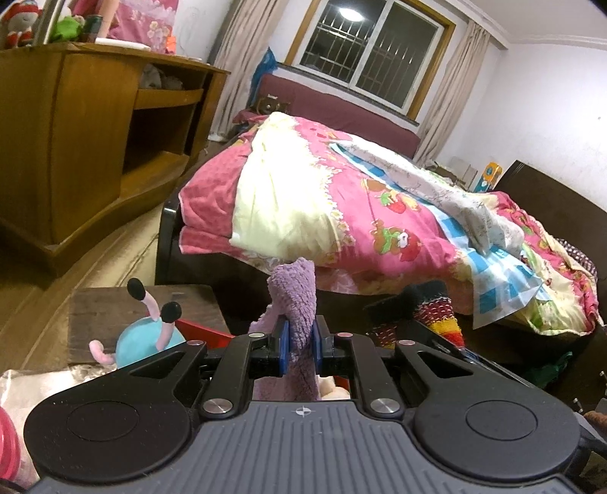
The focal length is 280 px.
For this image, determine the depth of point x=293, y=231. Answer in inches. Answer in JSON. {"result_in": 18.3}
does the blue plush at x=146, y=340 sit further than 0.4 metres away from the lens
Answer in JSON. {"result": false}
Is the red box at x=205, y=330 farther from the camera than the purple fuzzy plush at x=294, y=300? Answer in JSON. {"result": true}
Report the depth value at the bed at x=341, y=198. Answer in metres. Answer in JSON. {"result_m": 0.525}
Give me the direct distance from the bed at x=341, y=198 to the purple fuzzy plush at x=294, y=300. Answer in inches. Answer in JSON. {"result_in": 16.7}
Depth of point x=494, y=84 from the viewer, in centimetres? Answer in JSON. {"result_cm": 217.7}
